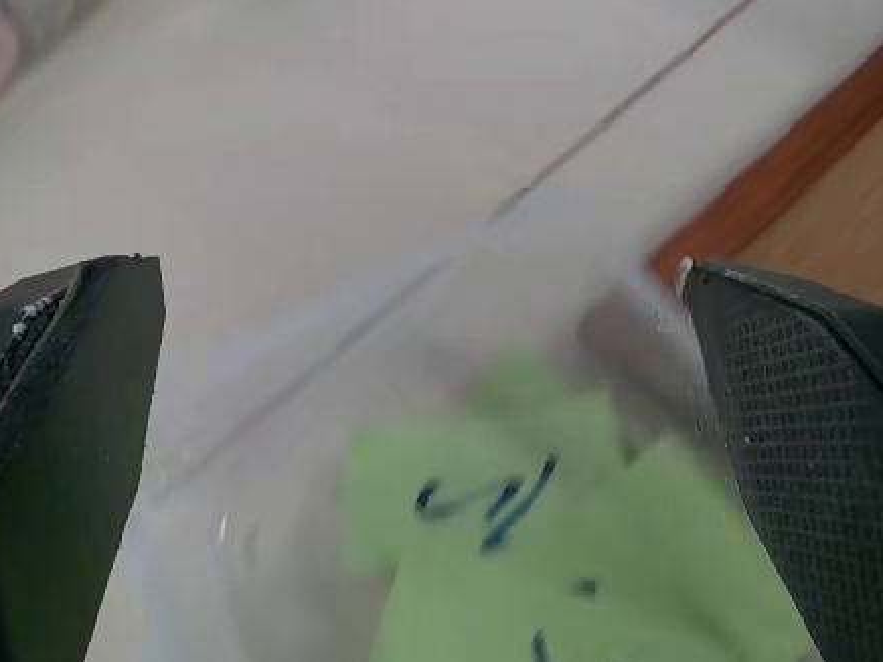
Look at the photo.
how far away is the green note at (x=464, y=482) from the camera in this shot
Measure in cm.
Approx. 20.0 centimeters.
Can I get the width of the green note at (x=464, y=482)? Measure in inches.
Approx. 1.4 inches.
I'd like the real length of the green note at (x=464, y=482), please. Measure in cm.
Approx. 7.1 centimeters.
